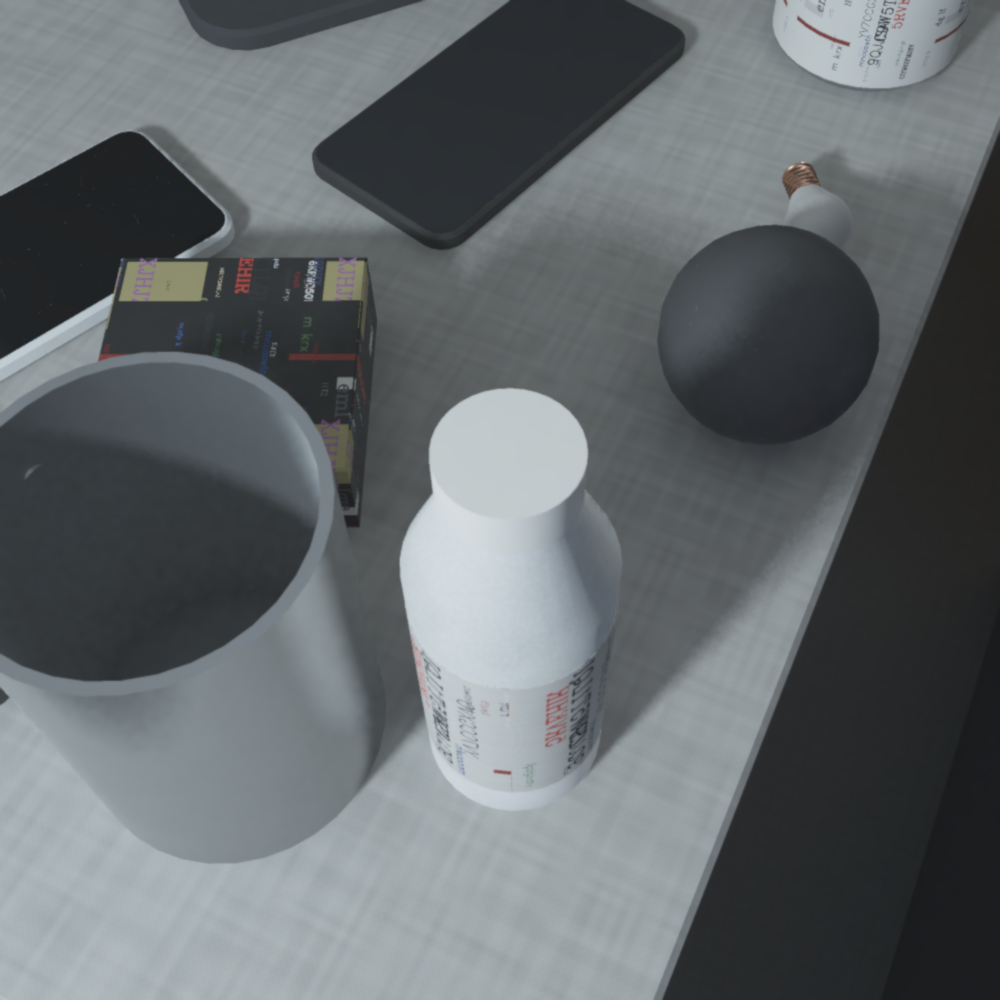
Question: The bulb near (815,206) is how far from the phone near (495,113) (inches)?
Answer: 5.1

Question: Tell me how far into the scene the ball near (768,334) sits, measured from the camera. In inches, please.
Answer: 13.8

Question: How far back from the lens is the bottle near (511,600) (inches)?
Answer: 9.8

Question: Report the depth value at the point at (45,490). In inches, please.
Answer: 11.6

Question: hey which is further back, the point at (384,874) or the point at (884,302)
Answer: point at (884,302)

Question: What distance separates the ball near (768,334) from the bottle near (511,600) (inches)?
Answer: 5.6

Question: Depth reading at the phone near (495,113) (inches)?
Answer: 18.7

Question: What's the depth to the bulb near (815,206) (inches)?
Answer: 16.8

